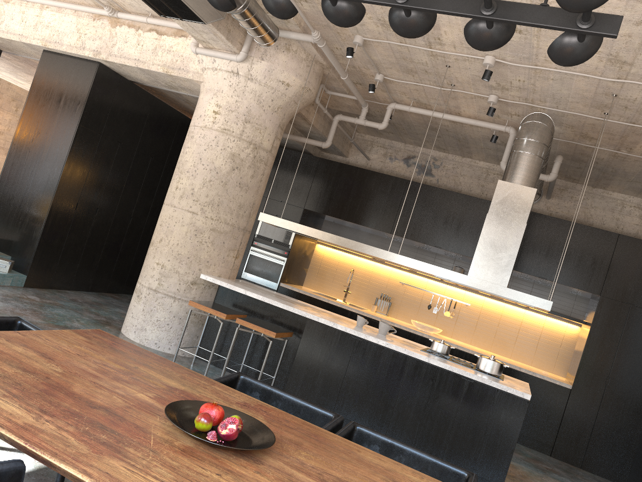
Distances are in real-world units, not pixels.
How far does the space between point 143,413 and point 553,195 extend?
25.7ft

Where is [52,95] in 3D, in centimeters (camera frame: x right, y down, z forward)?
(-352, -190, 728)

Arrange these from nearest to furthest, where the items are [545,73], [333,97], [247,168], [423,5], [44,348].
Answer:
1. [423,5]
2. [44,348]
3. [545,73]
4. [247,168]
5. [333,97]

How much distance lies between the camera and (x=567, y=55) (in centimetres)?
200

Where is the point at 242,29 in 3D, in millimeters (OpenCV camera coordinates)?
(-824, -2215, 5820)

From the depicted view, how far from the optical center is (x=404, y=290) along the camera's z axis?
9.08 meters

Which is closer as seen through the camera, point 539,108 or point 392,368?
point 392,368

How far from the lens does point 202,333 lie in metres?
6.00

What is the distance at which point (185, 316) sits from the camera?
6157 mm

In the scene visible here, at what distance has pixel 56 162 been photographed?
7108 millimetres

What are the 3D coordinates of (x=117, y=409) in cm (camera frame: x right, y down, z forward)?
(-75, 62, 205)

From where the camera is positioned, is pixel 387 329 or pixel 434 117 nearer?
pixel 387 329

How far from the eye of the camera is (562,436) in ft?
23.4

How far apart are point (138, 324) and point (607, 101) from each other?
17.5 feet

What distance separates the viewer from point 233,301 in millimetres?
6246

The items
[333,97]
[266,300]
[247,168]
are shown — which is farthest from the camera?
[333,97]

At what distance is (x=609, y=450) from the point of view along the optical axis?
274 inches

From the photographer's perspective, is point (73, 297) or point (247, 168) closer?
point (247, 168)

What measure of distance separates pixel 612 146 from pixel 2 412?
6.65 meters

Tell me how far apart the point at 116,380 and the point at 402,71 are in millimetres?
4974

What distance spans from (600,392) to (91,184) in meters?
7.22

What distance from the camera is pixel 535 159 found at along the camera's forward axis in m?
5.40

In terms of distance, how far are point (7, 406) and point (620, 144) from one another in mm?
6536
